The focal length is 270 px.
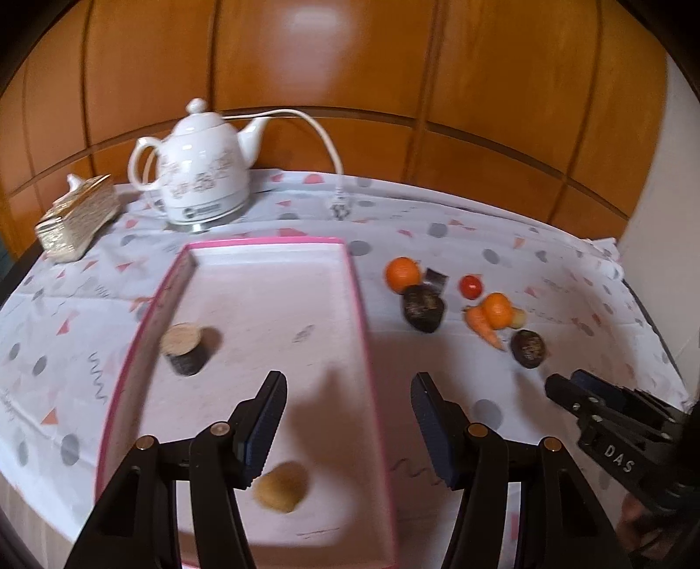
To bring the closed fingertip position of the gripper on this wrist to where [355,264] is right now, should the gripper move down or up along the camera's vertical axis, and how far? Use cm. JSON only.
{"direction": "up", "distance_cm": 8.2}

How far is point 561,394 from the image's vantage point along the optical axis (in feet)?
0.436

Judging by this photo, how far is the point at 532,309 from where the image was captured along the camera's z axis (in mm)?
307

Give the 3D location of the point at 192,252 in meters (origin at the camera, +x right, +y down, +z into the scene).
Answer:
(-0.181, -0.061, 0.272)

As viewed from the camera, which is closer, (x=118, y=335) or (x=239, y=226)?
(x=118, y=335)

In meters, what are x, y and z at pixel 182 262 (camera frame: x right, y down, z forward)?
(-0.183, -0.047, 0.254)

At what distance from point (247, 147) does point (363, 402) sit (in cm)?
37.3

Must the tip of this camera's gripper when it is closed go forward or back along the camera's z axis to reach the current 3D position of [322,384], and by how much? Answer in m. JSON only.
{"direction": "forward", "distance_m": 0.066}

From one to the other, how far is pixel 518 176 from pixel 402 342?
0.481 metres

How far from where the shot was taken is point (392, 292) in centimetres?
28.2

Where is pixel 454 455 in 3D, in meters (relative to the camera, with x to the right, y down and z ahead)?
(0.031, 0.044, 0.065)

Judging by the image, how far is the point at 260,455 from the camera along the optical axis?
7.2cm

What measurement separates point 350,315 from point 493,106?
0.472 meters

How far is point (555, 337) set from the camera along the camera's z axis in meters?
0.271

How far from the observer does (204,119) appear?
0.889 ft

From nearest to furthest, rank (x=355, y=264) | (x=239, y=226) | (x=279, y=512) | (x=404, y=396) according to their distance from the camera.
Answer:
(x=279, y=512), (x=404, y=396), (x=355, y=264), (x=239, y=226)

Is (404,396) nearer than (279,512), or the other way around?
(279,512)

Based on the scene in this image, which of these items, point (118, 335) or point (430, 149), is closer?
point (118, 335)

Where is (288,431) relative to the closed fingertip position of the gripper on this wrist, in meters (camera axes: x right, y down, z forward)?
(-0.040, 0.051, 0.036)

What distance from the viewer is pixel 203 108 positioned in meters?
0.268

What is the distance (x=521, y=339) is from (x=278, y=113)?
1.612 ft

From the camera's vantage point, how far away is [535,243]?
1.300ft

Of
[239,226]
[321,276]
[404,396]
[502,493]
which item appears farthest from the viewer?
[239,226]

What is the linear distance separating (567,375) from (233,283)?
38.9 cm

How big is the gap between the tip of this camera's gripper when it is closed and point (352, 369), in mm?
79

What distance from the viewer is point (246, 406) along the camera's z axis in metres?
0.086

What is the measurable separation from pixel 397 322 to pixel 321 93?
0.396m
